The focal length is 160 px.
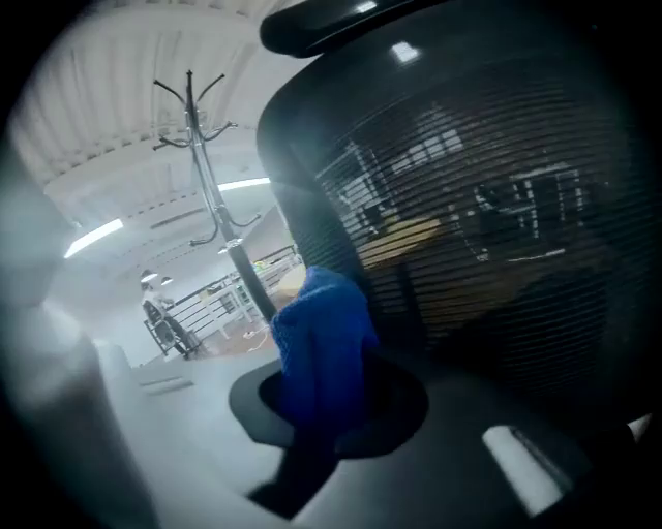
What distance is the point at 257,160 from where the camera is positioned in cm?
260.3

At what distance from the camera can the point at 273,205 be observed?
15.774ft

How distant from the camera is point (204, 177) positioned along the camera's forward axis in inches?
14.92

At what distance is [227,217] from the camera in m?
0.42

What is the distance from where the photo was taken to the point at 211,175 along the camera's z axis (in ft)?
1.28

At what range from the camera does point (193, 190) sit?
257.6 cm

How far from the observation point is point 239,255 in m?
0.43
